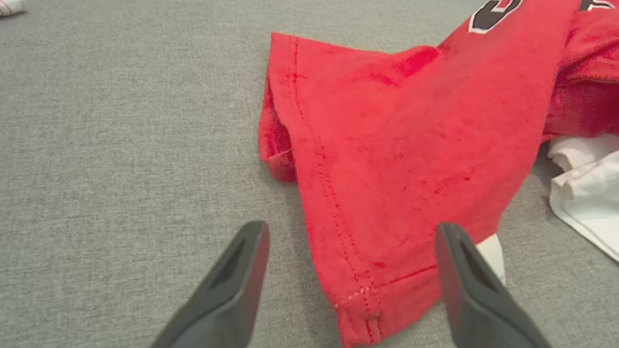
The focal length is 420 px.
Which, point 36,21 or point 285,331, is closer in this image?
point 285,331

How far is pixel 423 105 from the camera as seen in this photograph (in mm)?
205

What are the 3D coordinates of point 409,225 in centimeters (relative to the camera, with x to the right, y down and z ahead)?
(3.8, 2.0, 15.7)

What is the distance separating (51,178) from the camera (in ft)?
0.613

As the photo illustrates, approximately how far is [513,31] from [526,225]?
3.82 inches

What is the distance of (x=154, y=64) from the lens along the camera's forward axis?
0.838 feet

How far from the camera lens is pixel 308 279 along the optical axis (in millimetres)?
167

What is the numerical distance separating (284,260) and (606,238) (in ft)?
0.534

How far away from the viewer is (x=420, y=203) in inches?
6.40

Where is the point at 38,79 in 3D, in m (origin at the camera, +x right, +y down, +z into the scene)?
(-0.145, -0.050, 0.235)

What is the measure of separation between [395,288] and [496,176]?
0.215 ft

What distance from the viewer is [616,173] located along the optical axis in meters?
0.185

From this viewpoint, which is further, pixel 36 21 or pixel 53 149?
pixel 36 21

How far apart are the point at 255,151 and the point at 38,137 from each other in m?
0.100

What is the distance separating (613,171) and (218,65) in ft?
0.724

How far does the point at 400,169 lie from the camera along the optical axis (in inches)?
6.91

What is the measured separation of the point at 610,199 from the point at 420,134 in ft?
0.367

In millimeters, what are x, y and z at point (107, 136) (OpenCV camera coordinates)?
(-97, -18, 208)

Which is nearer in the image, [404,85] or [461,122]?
[461,122]

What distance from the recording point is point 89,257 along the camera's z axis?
16.3cm

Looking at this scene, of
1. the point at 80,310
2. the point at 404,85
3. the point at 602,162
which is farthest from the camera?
the point at 404,85

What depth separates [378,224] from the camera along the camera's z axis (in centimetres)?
15.9

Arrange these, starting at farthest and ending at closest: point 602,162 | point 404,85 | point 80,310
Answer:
point 404,85 → point 602,162 → point 80,310
